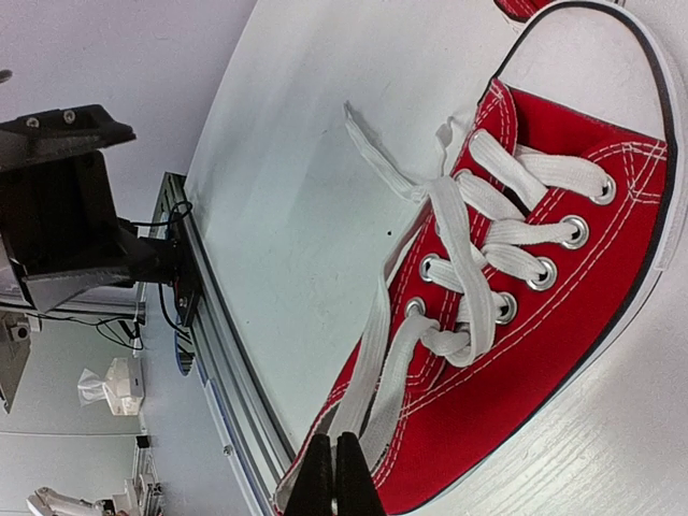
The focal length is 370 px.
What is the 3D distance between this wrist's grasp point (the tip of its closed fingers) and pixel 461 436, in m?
0.045

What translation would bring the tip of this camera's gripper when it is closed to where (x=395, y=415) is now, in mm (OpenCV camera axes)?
(17, 0, 19)

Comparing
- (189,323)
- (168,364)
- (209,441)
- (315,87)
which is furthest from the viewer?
(168,364)

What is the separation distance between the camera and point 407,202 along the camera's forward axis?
204 millimetres

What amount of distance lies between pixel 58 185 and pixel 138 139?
44.8 cm

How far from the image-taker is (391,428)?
113 mm

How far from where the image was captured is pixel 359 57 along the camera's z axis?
0.252 metres

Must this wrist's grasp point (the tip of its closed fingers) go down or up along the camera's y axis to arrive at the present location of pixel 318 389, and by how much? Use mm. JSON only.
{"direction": "down", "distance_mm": 41}

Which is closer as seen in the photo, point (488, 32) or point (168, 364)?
point (488, 32)

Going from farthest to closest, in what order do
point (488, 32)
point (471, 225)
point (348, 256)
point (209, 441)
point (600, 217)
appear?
1. point (209, 441)
2. point (348, 256)
3. point (488, 32)
4. point (471, 225)
5. point (600, 217)

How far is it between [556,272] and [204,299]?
39.7cm

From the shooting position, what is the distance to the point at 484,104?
0.122 m

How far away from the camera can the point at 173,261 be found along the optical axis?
18.76 inches

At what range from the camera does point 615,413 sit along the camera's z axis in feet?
0.347

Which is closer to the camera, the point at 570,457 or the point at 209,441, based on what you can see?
the point at 570,457

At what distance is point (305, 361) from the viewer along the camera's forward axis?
265 mm

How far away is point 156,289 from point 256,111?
40.7cm

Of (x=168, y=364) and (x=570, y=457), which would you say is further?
(x=168, y=364)

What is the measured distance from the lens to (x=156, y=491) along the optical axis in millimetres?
581

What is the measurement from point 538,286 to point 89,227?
0.213m

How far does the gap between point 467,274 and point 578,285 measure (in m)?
0.035

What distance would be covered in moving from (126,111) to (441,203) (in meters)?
0.571

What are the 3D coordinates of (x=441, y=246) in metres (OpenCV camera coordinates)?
(0.036, -0.004, 0.122)

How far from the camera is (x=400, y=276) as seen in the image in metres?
0.134

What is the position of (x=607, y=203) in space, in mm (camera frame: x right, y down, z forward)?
(79, -16, 87)

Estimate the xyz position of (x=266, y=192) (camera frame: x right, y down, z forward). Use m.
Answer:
(-0.066, -0.062, 0.342)

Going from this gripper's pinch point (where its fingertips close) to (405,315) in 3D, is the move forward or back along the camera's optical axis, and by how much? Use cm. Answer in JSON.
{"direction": "forward", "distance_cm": 3.1}
